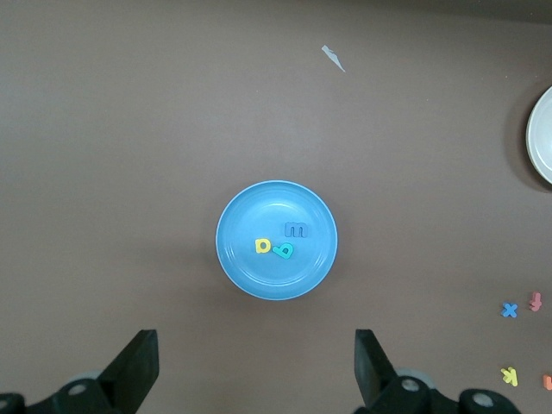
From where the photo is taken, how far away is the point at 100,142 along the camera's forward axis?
21.58 inches

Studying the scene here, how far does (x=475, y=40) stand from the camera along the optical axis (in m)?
0.551

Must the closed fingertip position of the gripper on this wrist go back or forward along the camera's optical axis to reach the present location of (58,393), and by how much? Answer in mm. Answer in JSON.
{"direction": "back", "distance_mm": 61}

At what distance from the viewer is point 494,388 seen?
0.601 meters

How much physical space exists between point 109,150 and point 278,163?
0.280 meters

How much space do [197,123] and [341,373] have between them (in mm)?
497

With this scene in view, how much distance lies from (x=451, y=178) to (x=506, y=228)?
0.135 meters

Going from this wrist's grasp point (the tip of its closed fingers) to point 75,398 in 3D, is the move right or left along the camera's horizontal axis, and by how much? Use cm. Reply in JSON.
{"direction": "left", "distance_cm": 5.0}

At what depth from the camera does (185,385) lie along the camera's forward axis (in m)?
0.584

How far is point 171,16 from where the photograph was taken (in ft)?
1.755

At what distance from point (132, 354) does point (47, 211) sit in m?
0.545

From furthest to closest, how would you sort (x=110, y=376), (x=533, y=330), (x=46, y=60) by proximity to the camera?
(x=533, y=330), (x=46, y=60), (x=110, y=376)

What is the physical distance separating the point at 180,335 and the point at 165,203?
0.232m

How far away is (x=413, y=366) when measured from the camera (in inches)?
23.36

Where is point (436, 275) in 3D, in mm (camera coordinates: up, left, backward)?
(-113, -277, -581)

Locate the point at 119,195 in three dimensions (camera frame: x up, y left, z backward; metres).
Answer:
(0.026, 0.266, -0.556)

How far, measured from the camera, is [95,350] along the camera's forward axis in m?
0.575

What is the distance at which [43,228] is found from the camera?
1.826ft

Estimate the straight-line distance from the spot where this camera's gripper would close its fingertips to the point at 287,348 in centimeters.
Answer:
45.7

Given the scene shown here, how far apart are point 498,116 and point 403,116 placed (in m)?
0.164

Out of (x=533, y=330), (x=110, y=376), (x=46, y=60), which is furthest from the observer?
(x=533, y=330)

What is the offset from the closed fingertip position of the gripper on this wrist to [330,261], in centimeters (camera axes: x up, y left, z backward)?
(-2.1, -9.6, -38.3)

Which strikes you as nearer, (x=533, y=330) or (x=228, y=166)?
(x=228, y=166)

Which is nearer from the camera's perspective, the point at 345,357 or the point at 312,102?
the point at 312,102

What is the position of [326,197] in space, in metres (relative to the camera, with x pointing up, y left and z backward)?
(0.022, -0.081, -0.566)

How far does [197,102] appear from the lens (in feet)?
1.795

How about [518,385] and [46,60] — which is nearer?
[46,60]
